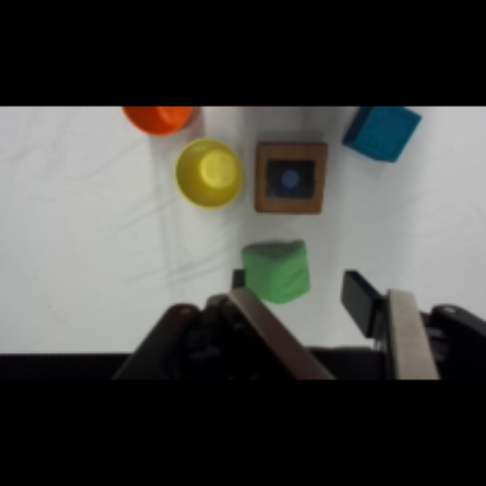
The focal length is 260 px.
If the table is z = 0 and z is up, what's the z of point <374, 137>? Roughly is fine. 2 in.
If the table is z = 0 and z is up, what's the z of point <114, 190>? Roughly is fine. 0 in.
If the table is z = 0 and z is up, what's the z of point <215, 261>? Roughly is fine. 0 in.
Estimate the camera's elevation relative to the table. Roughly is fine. 15 in.
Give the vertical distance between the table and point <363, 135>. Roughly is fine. 2 in.
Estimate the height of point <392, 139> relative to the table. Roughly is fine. 2 in.
